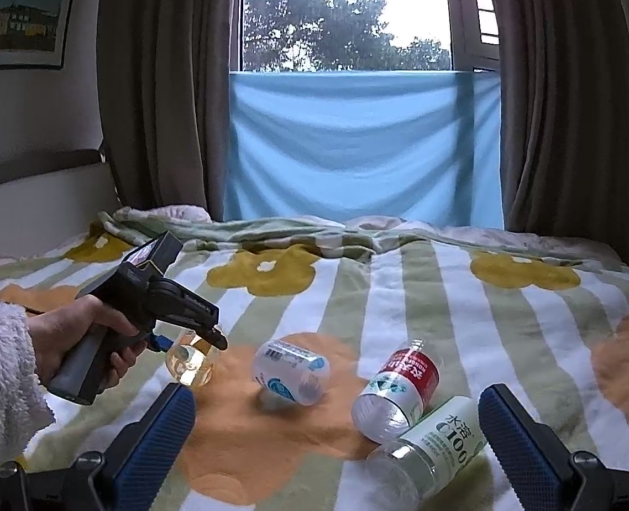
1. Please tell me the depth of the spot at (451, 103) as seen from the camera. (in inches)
41.5
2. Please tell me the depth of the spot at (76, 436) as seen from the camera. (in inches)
10.1
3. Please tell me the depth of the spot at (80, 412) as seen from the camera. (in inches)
11.6
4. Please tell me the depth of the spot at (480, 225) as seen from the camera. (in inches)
44.3
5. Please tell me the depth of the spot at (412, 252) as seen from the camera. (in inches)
27.9
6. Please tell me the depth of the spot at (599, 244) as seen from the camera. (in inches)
32.9
